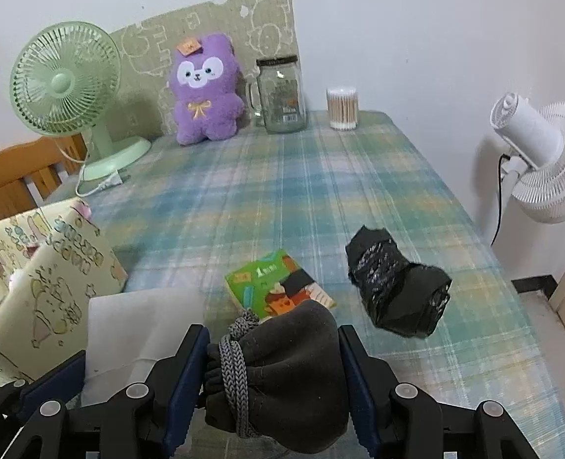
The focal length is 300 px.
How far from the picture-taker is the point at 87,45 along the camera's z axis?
1.200ft

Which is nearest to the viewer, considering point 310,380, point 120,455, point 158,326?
point 120,455

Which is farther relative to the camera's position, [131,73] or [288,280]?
[131,73]

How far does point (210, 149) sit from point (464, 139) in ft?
1.947

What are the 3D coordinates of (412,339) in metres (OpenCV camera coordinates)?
(0.092, 0.075, 0.189)

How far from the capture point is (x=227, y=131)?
0.549 m

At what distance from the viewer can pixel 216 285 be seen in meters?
0.255

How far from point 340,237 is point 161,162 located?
0.376 m

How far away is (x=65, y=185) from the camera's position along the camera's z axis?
53.4 cm

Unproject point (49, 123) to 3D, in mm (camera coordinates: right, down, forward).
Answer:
(-412, -202, 403)

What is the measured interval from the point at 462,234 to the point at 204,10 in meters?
0.604

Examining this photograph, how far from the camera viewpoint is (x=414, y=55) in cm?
53.1

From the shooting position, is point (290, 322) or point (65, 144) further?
point (65, 144)

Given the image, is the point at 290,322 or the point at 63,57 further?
the point at 63,57

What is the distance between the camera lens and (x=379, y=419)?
65 mm

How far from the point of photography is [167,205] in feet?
1.245

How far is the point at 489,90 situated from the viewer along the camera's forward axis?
1.809ft

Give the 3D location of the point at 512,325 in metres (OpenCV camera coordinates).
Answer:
(0.181, 0.070, 0.179)

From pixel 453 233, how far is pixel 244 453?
266 millimetres

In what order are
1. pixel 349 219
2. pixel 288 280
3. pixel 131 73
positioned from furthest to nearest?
pixel 131 73 > pixel 349 219 > pixel 288 280

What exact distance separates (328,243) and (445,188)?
0.608 feet

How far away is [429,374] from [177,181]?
0.405 m

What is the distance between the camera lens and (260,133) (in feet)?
1.832
